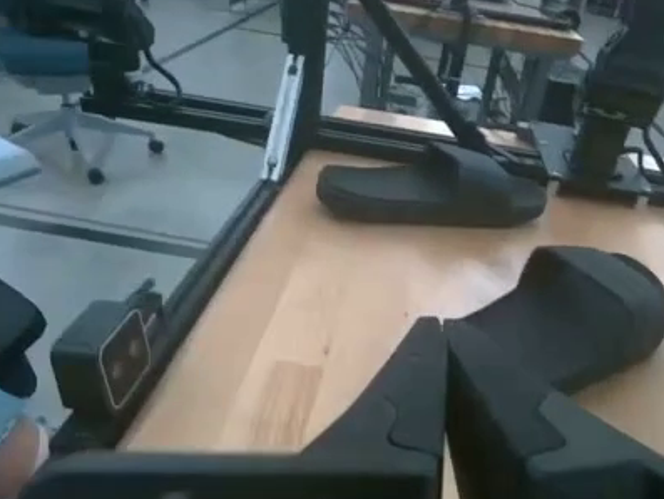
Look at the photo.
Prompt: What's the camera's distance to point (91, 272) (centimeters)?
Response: Around 181 centimetres.

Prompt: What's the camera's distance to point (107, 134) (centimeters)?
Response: Around 266 centimetres.

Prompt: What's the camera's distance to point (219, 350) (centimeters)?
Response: Around 37 centimetres.

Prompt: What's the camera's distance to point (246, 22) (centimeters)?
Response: Around 481 centimetres.

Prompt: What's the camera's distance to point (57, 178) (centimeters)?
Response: Around 234 centimetres.

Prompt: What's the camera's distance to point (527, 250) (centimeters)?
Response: Around 51 centimetres.

